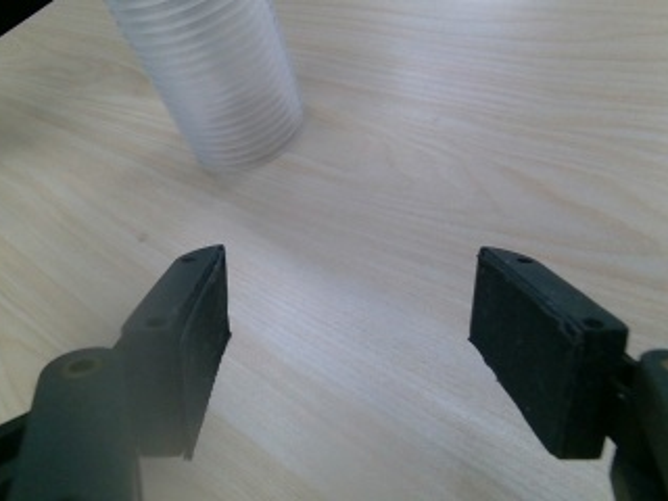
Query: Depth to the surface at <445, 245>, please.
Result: 7.3 in
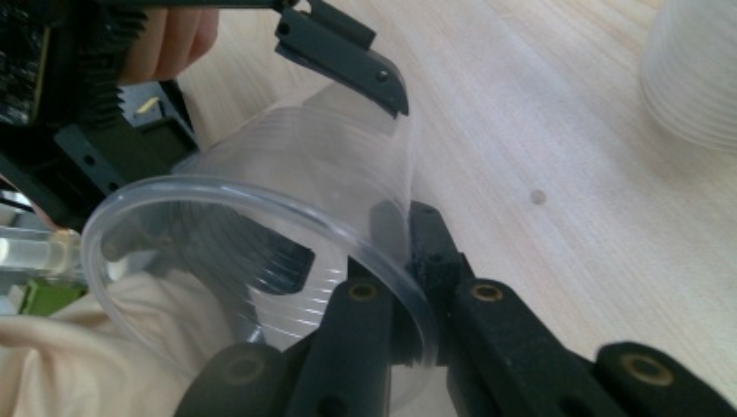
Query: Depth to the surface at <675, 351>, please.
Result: 5.1 in
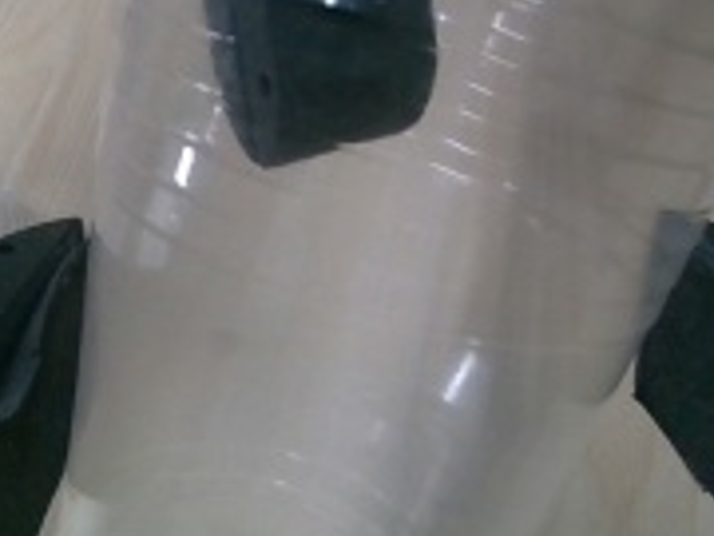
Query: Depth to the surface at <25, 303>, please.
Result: 3.2 in
